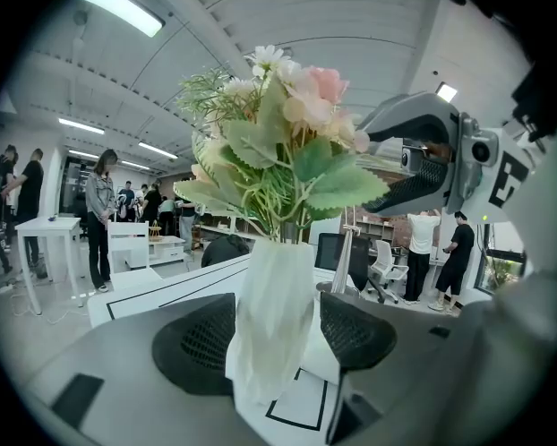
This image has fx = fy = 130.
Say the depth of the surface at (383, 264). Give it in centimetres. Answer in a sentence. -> The range from the camera to the surface at (383, 264) is 178 cm.
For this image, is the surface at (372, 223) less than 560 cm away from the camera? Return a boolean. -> True
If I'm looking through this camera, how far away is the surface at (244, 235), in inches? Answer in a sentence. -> From the lens, the surface at (244, 235) is about 123 in away.
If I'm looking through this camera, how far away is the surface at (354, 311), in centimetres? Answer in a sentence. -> The surface at (354, 311) is at a depth of 7 cm.
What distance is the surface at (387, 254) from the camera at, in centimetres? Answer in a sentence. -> The estimated depth of the surface at (387, 254) from the camera is 170 cm.
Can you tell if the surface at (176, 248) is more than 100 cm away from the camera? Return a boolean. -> True
